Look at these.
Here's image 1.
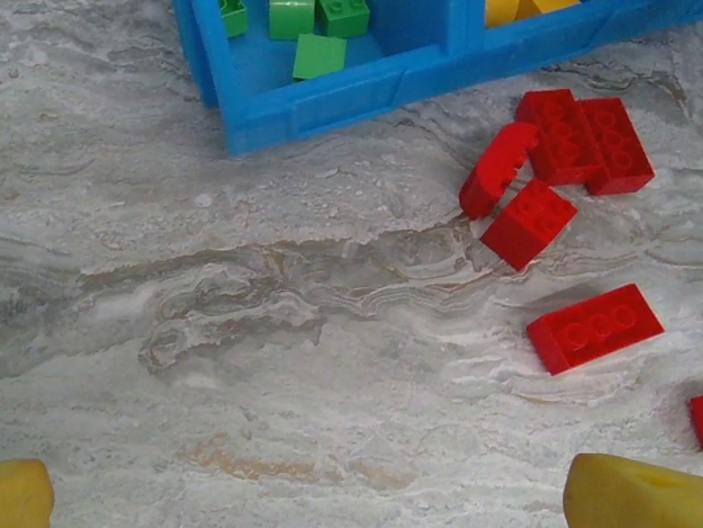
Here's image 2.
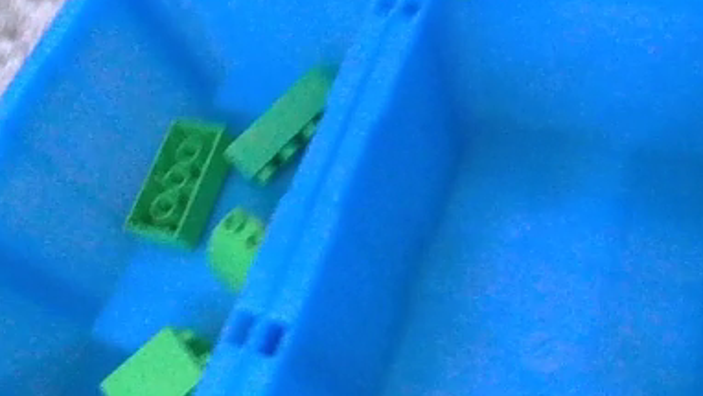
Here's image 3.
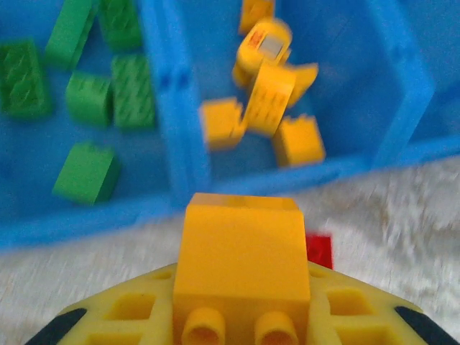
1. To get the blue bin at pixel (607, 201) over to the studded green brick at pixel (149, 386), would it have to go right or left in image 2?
left
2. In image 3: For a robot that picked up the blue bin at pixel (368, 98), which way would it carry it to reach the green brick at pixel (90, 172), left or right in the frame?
left
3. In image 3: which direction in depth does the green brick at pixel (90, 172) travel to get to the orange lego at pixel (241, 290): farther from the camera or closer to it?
closer
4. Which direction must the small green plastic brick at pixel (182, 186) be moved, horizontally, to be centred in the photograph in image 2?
right
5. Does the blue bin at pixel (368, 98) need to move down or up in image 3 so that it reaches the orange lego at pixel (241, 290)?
down
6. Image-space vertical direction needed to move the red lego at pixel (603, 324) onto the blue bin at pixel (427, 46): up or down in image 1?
up
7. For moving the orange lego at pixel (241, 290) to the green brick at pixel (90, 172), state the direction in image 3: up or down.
up
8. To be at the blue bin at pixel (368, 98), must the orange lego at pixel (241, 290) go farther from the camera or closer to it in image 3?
farther
